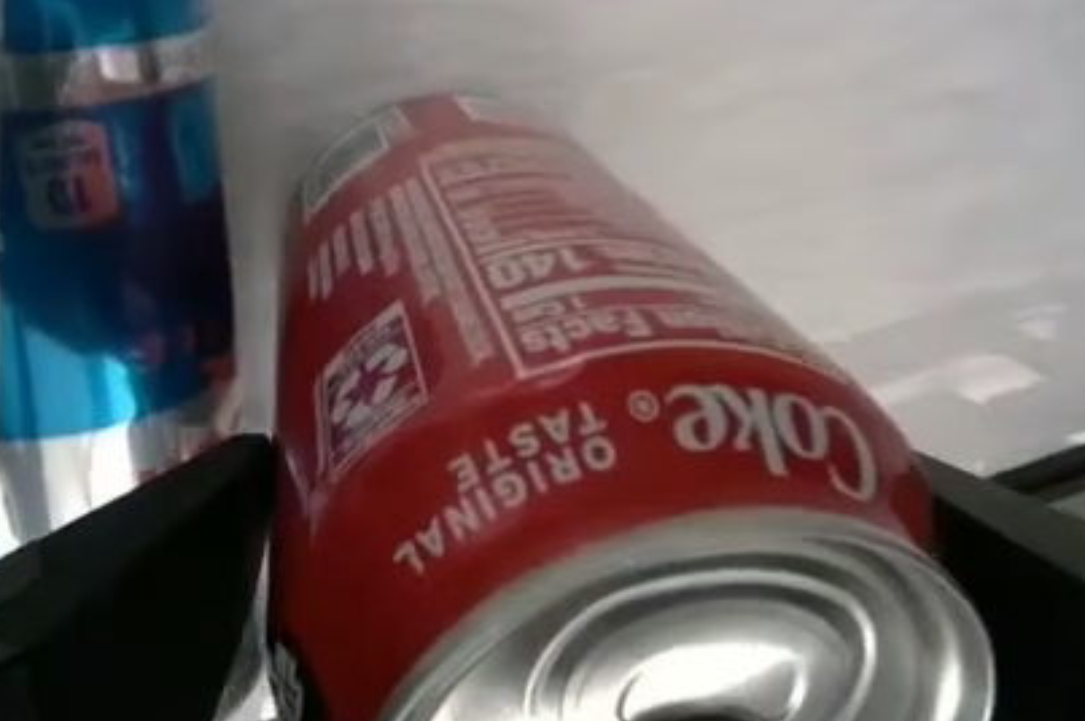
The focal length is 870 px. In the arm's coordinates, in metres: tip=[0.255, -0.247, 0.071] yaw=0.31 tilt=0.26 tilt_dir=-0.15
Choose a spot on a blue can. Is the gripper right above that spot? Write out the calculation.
Blue can: at (1, 39)
Going straight down, the gripper lands at: (545, 469)
Offset right in the image ≈ -0.059 m
Offset up in the image ≈ 0.051 m
Image right, in the arm's axes = (cos(yaw), sin(yaw)) = (cos(0.31), sin(0.31)) = (0.952, 0.305)
Image up, in the arm's axes = (-sin(yaw), cos(yaw)) = (-0.305, 0.952)
Move = offset right × image right + offset up × image up = -0.059 × (0.952, 0.305) + 0.051 × (-0.305, 0.952) = (-0.072, 0.031) m
New position = tip + move = (0.255, -0.247) + (-0.072, 0.031) = (0.183, -0.216) m
Distance to move = √((-0.072)² + 0.031²) = 0.078 m
Lined up (within 0.02 m)? 0.078 ≥ 0.02, so no
